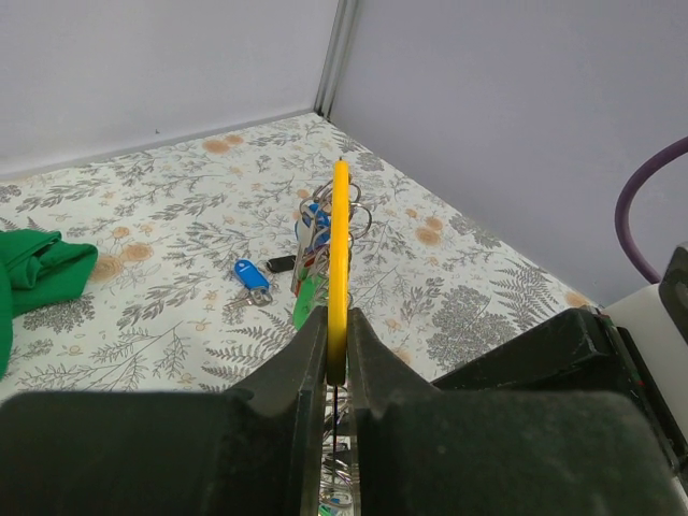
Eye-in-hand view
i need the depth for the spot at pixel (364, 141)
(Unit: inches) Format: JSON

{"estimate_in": 33.4}

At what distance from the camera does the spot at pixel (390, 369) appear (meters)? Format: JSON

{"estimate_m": 0.090}

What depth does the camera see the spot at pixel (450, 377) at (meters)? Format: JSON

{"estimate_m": 0.184}

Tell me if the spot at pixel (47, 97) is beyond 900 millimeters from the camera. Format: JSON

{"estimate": false}

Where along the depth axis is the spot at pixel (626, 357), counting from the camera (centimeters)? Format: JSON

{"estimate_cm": 15.8}

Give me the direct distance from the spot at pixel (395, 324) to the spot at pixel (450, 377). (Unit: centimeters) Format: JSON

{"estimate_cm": 30.1}

